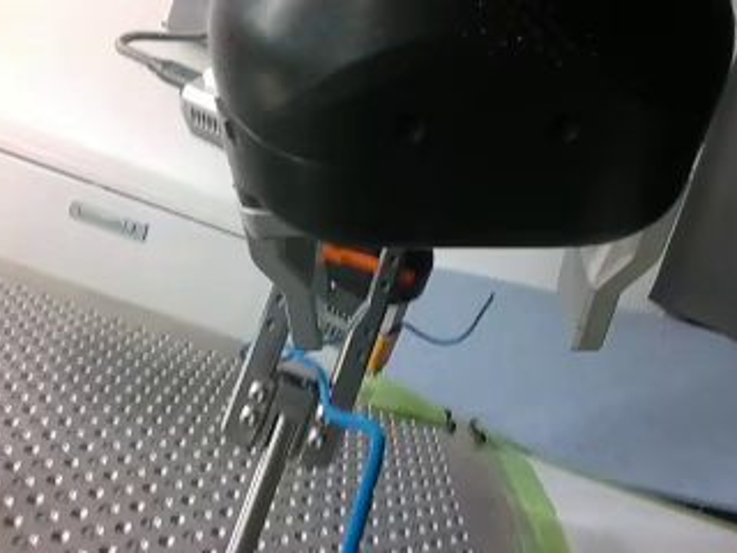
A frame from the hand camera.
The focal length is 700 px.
- Distance of the thin post located at (259, 510) relative to the point at (102, 153), in mm? Number only.
= 1229
- Judging by depth only, is the point at (477, 328) nearer to the viewer than the thin post located at (259, 510)? Return a boolean.
= false
- The point at (111, 286) or the point at (655, 464), farther from camera?
= point at (111, 286)
- Tell me the distance from the viewpoint to the point at (26, 139). Measure in mm. Number only.
= 1140
- distance camera the point at (79, 100)
Measure in mm. Number only.
= 1315
- How much more remote from the camera is the point at (102, 153) than the point at (719, 390), in mm? Number only.
= 380
